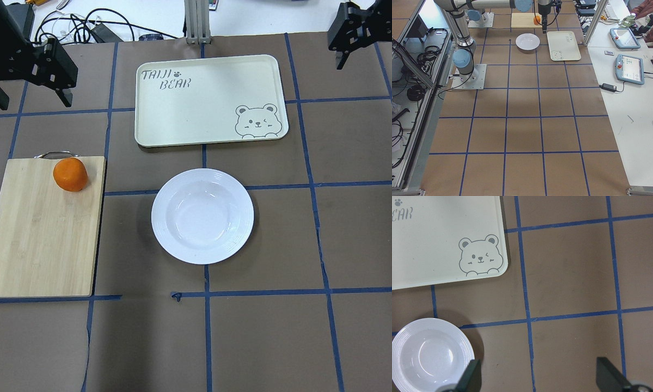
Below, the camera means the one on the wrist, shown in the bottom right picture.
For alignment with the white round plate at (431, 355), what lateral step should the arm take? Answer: left by 25.6 centimeters
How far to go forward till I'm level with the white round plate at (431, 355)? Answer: about 32.6 centimeters
